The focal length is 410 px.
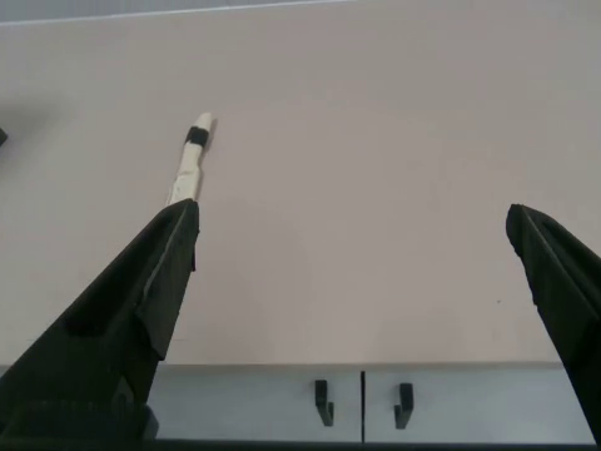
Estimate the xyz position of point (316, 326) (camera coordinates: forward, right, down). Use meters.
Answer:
(0.333, 0.014, 0.082)

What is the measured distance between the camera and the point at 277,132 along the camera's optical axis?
0.490 meters

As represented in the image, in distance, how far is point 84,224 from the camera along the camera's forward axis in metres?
0.429

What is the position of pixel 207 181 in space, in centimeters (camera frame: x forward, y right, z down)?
(45.1, -10.0, -4.8)

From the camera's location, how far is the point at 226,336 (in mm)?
337

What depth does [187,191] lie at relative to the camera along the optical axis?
44.0 cm

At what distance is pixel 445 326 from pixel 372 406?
5.62 inches

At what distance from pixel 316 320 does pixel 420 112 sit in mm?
292

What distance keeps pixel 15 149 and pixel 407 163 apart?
0.472m

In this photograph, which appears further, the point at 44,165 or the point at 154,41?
the point at 154,41

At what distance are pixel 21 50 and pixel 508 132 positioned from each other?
0.731 metres

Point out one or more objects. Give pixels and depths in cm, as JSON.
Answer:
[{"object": "knife", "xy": [189, 163], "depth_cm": 46.1}]

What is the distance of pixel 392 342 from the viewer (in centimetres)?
31.5

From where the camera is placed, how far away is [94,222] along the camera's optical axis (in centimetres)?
42.9

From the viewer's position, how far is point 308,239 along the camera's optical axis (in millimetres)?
386

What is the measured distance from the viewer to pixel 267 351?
0.325 m

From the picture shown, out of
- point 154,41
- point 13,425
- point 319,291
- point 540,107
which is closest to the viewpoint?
point 13,425

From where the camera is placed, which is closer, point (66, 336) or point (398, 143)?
point (66, 336)
